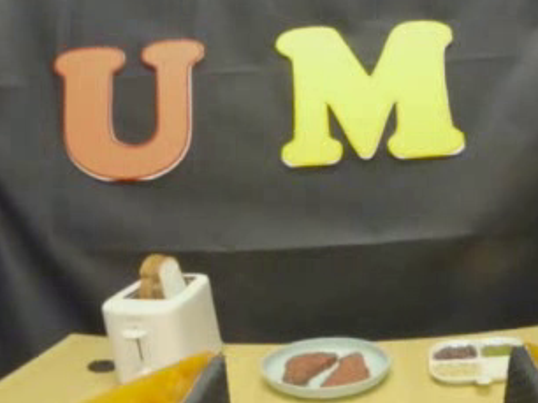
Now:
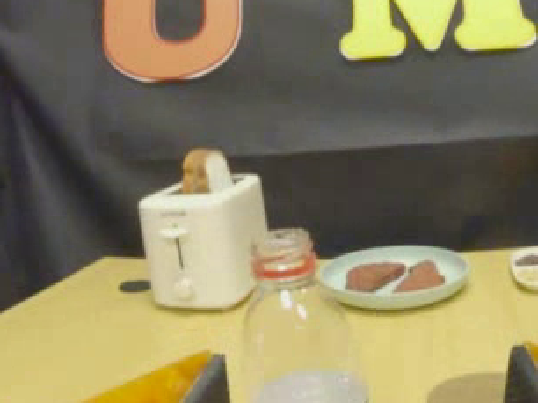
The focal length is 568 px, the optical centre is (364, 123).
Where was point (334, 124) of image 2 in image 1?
[276, 225]
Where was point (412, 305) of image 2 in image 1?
[336, 396]
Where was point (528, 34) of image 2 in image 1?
[456, 142]
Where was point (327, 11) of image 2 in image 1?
[270, 119]
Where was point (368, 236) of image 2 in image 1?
[306, 328]
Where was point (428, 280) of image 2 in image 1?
[353, 373]
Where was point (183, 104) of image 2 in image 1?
[139, 203]
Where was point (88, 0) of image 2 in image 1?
[50, 98]
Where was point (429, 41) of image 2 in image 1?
[364, 150]
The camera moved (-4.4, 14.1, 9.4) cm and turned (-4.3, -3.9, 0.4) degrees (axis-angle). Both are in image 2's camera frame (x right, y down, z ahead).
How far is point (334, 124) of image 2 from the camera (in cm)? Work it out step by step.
Same point in image 1: (276, 225)
Lens distortion: too large to triangulate
Depth by eye ≈ 99.2 cm
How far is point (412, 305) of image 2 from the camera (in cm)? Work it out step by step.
Same point in image 1: (336, 396)
Lens distortion: too large to triangulate
Depth by eye ≈ 67.6 cm
